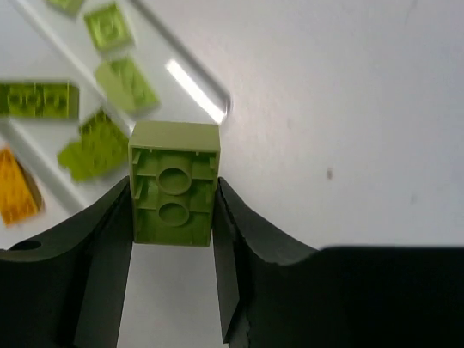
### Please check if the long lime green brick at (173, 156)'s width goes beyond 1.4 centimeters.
yes

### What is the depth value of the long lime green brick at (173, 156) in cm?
11.6 centimeters

